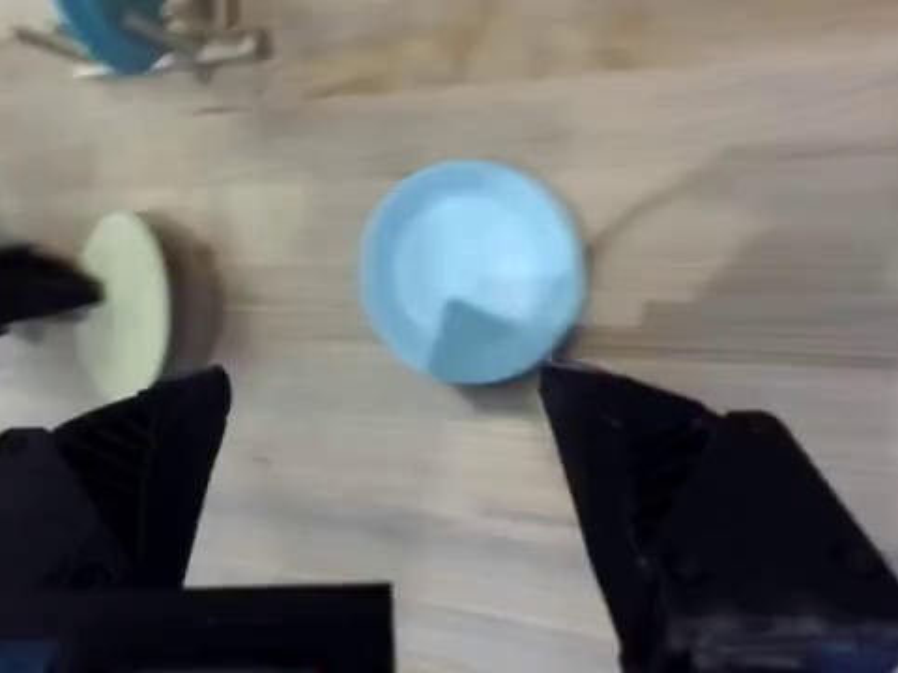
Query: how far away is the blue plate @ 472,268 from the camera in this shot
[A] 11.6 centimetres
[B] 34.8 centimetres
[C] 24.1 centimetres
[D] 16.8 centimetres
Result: [B] 34.8 centimetres
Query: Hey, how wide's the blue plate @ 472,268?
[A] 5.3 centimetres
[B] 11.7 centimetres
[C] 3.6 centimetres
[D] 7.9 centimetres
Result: [B] 11.7 centimetres
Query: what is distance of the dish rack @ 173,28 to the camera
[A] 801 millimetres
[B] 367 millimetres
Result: [B] 367 millimetres
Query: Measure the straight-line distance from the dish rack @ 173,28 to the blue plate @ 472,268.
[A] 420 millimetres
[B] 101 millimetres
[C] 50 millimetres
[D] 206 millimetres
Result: [D] 206 millimetres
